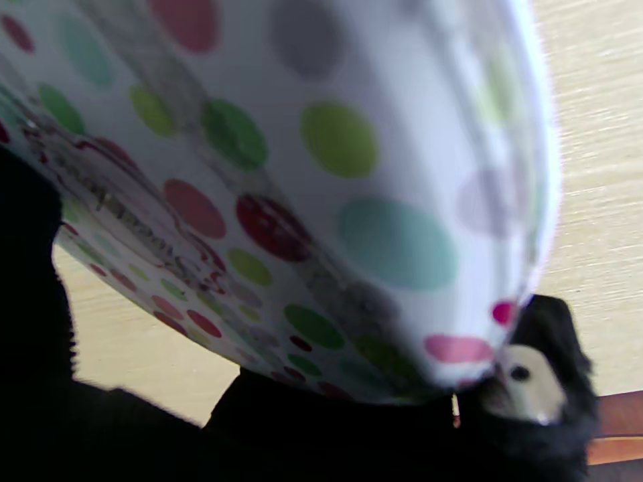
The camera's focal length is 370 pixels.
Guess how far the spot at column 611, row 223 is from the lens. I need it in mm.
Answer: 165 mm
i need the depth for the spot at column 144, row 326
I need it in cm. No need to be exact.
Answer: 21 cm
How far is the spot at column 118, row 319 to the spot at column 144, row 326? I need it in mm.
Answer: 15 mm
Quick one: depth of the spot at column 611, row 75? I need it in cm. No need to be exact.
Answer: 11 cm
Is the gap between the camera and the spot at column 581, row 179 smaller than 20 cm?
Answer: Yes
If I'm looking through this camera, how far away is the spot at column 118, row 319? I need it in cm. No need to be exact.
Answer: 20 cm
